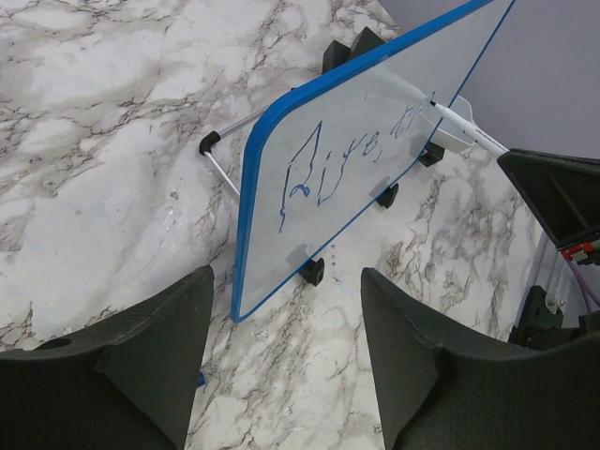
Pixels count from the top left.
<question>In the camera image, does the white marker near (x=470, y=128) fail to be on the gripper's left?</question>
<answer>Yes</answer>
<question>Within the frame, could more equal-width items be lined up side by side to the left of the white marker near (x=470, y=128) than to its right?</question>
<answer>Yes</answer>
